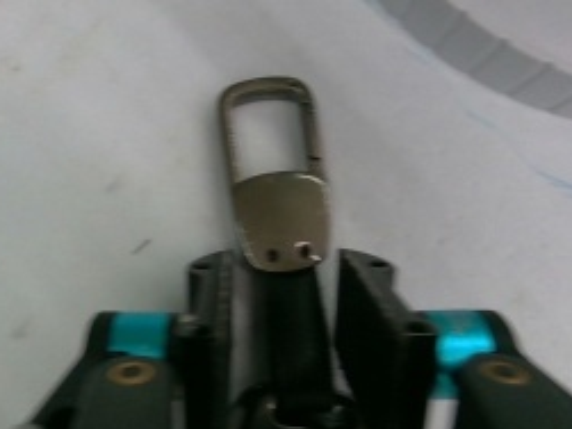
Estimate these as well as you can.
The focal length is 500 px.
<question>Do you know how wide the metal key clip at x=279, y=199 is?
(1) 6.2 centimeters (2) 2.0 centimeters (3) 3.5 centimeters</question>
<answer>(2)</answer>
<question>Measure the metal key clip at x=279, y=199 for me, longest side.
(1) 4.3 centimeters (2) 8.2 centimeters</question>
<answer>(1)</answer>
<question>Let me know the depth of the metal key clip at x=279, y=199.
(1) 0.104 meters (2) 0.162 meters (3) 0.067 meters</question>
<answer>(1)</answer>
